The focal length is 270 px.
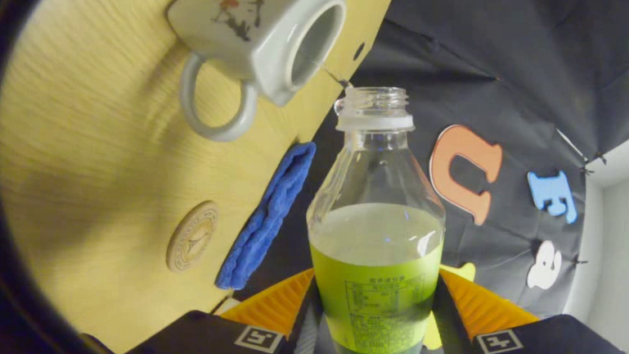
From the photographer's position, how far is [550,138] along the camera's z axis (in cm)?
86.6

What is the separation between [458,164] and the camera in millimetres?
745

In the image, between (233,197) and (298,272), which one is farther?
(298,272)

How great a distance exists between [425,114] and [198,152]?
738 mm

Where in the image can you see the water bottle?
[375, 247]

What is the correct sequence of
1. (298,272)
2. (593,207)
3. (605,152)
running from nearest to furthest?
(298,272) < (605,152) < (593,207)

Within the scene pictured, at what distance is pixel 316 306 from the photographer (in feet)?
0.383

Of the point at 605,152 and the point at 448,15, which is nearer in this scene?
the point at 448,15

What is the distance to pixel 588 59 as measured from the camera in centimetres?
48.6

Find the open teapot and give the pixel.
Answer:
(266,29)

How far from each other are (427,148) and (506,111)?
19.12 inches

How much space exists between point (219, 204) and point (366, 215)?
250mm

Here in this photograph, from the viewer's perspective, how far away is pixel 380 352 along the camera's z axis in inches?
4.10

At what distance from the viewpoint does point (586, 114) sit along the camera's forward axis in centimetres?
68.7

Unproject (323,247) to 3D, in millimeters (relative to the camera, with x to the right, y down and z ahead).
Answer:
(2, 32, 101)

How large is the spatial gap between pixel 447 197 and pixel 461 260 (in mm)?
228

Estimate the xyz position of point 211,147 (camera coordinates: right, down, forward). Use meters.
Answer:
(-0.099, -0.028, 0.235)

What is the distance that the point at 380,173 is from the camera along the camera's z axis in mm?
96

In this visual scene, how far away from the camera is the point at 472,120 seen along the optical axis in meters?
0.789
